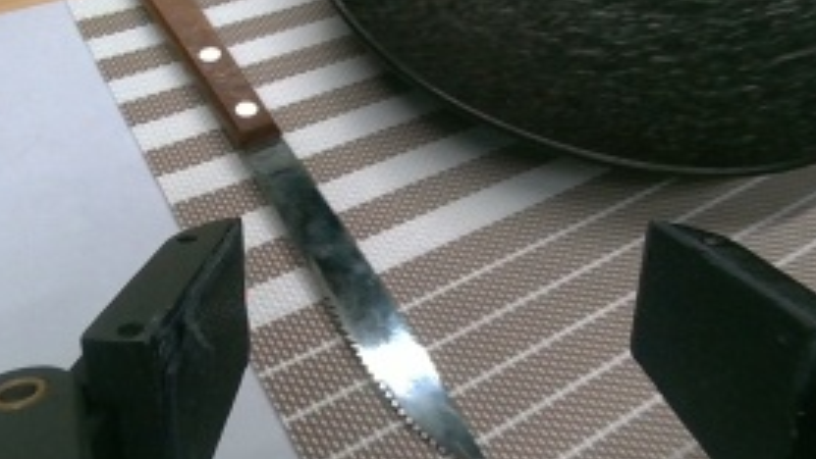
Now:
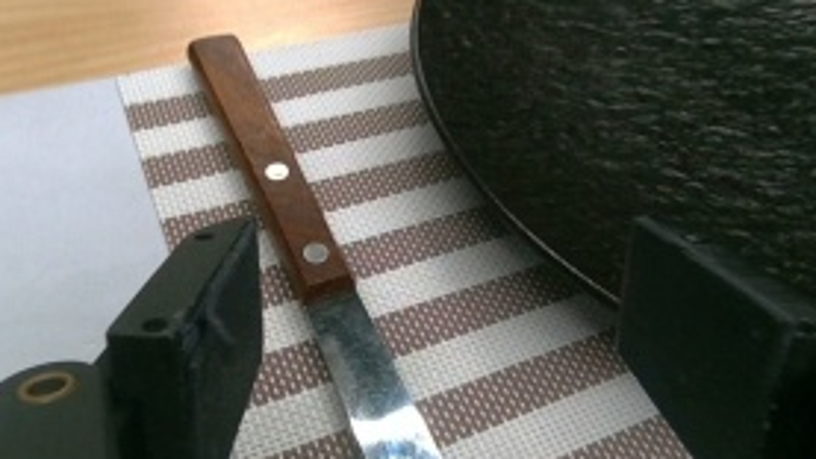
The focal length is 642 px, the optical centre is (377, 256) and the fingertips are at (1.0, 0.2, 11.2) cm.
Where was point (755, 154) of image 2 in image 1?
[601, 15]
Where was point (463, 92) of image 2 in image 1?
out of view
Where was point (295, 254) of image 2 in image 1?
[230, 113]
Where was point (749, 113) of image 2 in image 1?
out of view
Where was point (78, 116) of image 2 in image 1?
[36, 31]
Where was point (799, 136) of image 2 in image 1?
out of view
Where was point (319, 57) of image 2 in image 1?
out of view
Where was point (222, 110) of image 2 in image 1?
[160, 15]
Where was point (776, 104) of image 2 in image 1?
out of view
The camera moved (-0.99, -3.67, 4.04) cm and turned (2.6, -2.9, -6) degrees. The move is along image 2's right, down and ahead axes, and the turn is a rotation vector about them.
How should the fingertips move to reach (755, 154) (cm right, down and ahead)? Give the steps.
In image 1: (601, 15)
Lens distortion: small
Without the rotation = (601, 15) rotated by (-2.6, 2.9, 6) degrees = (657, 70)
Shift in x = 657 − 755 = -98 px
Pixels from centre = 657 − 377 = 280 px
Depth = (focal length × move right − pixels from centre × move ahead) / shift = (642 × (-0.99) − 280 × 4.04) / (-98) = (-635.58 − 1131.2) / (-98) = -1766.78 / (-98) = 18.0 cm
Right of the camera = (x − centre x) × depth / focal length = (755 − 377) × 18.0 / 642 = 10.6 cm
Down from the camera = (y − centre y) × depth / focal length = (154 − 256) × 18.0 / 642 = -2.9 cm
Offset = (right, down, depth) − fingertips = (10.6, -2.9, 18.0) − (1.0, 0.2, 11.2) = (9.6, -3.1, 6.8) cm
Between the fingers? no
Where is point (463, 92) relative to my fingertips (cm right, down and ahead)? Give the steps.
In image 1: out of view, so can't triangulate
Depth ≈ 17.3 cm
Right of the camera = (x − centre x) × depth / focal length = (463 − 377) × 17.3 / 642 = 2.3 cm
Down from the camera = (y − centre y) × depth / focal length = (92 − 256) × 17.3 / 642 = -4.4 cm
Offset = (right, down, depth) − fingertips = (2.3, -4.4, 17.3) − (1.0, 0.2, 11.2) = (1.3, -4.6, 6.1) cm
Between the fingers? no
